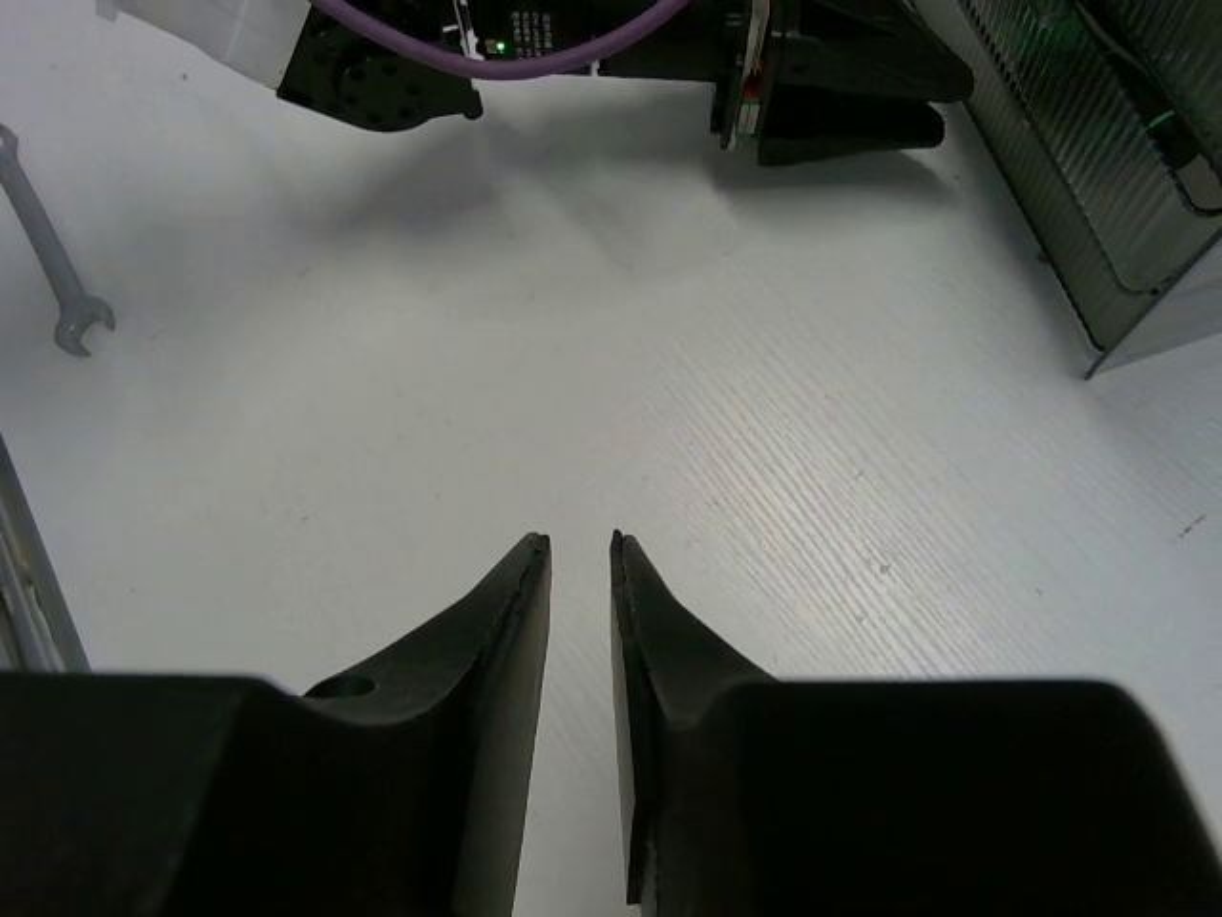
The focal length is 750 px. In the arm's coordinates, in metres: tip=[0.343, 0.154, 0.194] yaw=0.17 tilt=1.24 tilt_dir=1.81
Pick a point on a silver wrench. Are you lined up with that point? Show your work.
Silver wrench: pixel (83, 310)
Where the gripper would land, going straight down: (682, 650)
Gap right in the picture: about -0.358 m
Gap up in the picture: about 0.204 m
Picture right, in the arm's axes = (cos(yaw), sin(yaw)) = (cos(0.17), sin(0.17)) = (0.986, 0.169)
Picture up, in the arm's axes = (-sin(yaw), cos(yaw)) = (-0.169, 0.986)
Move = gap right * picture right + gap up * picture up = -0.358 * (0.986, 0.169) + 0.204 * (-0.169, 0.986) = (-0.387, 0.141) m
Goal = tip + move = (0.343, 0.154) + (-0.387, 0.141) = (-0.044, 0.295) m
Distance to move = sqrt((-0.387)^2 + 0.141^2) = 0.412 m
Lined up (within 0.02 m)? 0.412 >= 0.02, so no
